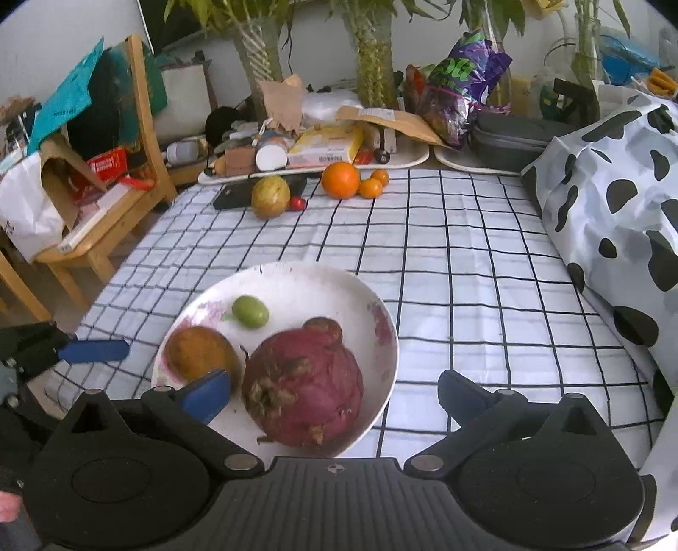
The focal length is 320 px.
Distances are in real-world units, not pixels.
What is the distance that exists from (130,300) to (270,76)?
20.01 inches

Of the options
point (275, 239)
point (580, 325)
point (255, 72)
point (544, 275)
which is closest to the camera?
point (580, 325)

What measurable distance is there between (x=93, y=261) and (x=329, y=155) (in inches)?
24.78

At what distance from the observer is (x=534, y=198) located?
350 mm

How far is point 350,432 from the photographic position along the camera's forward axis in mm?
184

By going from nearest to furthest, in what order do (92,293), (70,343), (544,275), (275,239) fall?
(70,343), (544,275), (275,239), (92,293)

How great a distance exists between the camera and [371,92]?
505 mm

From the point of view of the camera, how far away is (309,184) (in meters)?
0.475

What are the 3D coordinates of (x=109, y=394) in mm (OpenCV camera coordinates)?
(-235, 103, 256)

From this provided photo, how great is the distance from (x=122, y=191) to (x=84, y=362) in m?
0.770

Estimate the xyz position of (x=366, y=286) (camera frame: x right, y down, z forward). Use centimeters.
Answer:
(2.5, -0.7, 25.9)

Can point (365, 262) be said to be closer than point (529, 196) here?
Yes

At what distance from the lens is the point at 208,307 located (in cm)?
28.8

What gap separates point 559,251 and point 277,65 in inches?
24.22

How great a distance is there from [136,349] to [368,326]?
0.249 meters

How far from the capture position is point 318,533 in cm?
3.7

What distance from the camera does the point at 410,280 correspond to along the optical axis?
0.986 feet

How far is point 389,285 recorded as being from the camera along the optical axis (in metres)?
0.302

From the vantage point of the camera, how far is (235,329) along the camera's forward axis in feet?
0.934

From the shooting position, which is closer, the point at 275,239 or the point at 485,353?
the point at 485,353

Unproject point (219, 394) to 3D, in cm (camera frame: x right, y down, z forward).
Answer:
(-4.7, 4.0, 11.8)

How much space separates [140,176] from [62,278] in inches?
16.38

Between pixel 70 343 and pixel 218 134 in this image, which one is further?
pixel 218 134
